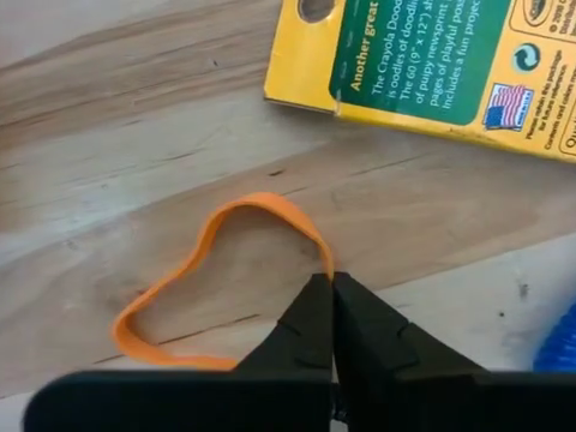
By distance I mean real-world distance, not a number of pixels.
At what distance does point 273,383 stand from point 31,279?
106 millimetres

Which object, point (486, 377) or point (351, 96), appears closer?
point (486, 377)

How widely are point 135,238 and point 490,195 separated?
0.094 meters

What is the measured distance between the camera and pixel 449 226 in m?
0.100

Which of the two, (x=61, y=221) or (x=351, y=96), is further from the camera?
(x=61, y=221)

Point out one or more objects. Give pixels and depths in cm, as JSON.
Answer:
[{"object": "flat yellow-and-green cardboard crayon box", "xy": [485, 66], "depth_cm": 8.1}]

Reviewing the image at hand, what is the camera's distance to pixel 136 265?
0.109 m

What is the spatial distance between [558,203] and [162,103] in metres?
0.103

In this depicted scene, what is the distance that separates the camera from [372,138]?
0.312 ft

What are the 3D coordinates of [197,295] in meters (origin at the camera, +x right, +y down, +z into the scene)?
(-0.026, 0.023, 0.110)

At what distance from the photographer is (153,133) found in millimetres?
98

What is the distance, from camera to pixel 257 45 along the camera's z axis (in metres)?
0.091

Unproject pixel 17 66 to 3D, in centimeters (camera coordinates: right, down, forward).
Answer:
(-6.6, -3.7, 9.6)

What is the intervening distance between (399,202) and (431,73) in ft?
0.105

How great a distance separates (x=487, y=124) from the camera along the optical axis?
3.31 inches

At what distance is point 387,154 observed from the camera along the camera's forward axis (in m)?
0.096

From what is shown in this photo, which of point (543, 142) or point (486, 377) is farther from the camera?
point (543, 142)

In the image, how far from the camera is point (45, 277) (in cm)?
11.2
